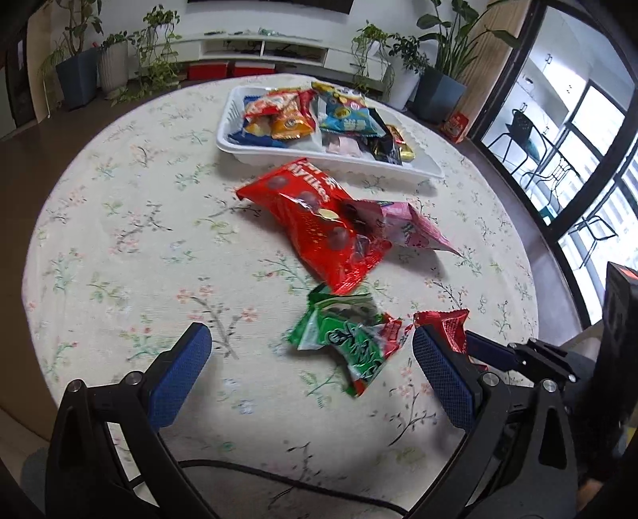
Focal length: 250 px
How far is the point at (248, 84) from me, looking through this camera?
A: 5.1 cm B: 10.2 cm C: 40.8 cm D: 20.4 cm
C: 40.8 cm
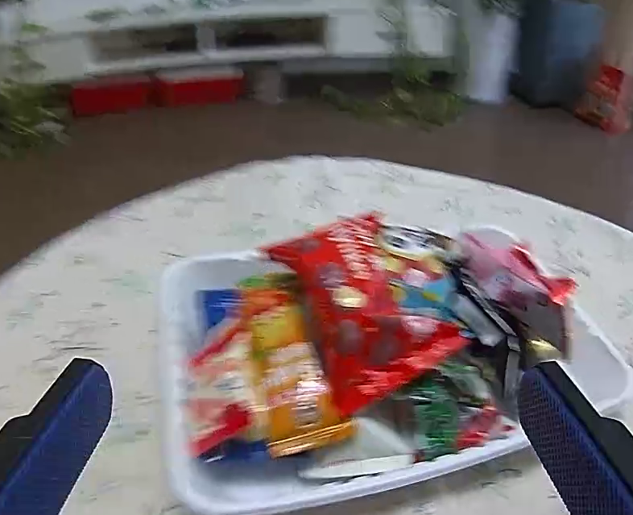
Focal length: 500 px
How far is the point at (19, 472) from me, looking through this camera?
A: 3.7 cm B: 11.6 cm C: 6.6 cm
C: 6.6 cm
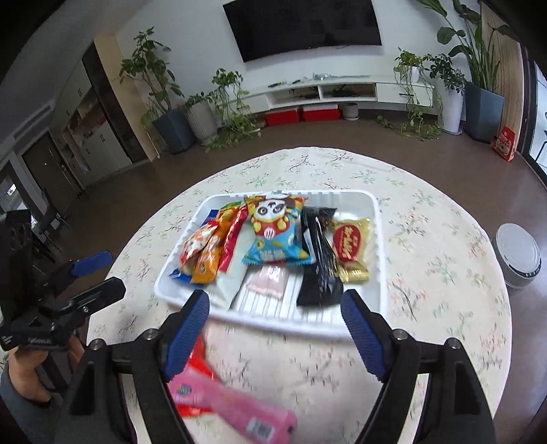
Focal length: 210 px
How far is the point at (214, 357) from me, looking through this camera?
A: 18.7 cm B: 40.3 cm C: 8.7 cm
A: 18.7 cm
